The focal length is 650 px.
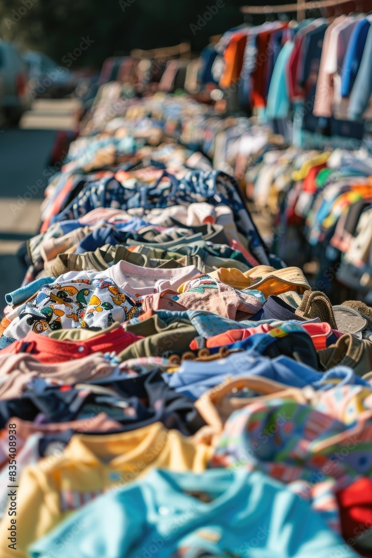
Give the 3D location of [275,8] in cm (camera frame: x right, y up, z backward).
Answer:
(108, 326, -788)

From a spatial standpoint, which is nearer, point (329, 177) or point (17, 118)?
point (329, 177)

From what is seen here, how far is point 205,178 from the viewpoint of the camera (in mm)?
3340

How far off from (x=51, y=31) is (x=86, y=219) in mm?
35942

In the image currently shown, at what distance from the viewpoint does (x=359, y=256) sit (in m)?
4.15

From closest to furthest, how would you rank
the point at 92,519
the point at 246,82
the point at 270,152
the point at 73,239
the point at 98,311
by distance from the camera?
the point at 92,519
the point at 98,311
the point at 73,239
the point at 270,152
the point at 246,82

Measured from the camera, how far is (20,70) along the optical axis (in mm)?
20297

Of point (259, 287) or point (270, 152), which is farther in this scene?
point (270, 152)

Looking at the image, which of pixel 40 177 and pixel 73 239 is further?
pixel 40 177

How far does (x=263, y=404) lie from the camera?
1.25 meters

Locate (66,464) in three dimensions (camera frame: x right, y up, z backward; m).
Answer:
(-0.22, -0.34, -1.19)

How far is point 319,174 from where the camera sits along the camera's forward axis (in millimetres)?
5180

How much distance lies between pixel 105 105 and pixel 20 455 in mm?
11370

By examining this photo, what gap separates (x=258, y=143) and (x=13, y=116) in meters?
14.4

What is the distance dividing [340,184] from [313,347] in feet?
10.6

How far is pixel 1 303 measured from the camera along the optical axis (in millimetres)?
4988

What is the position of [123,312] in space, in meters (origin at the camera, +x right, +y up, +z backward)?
(-0.19, -0.10, -2.01)

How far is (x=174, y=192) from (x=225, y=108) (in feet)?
22.2

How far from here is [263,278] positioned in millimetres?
2221

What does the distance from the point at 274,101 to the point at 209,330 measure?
230 inches

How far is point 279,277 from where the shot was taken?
2.30 meters

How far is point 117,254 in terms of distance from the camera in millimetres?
2404

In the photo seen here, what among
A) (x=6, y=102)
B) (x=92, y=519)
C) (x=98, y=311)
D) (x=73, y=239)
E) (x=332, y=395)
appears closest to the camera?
(x=92, y=519)
